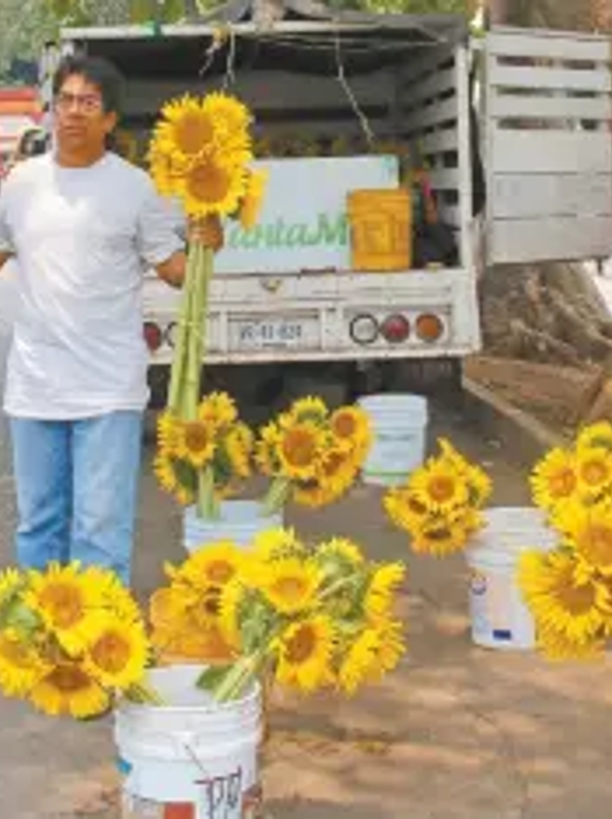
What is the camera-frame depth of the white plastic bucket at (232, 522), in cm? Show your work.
Edges: (182, 530), (283, 515)
Real span parallel to the image plane ≈ 33.8 cm
Span in pixels = √((283 - 182)² + (530 - 515)²) = 102 px
Focal length ≈ 1880 px
Distance from the camera = focal length · real span / span in pixels = 1880 · 33.8 / 102 = 623.0 cm
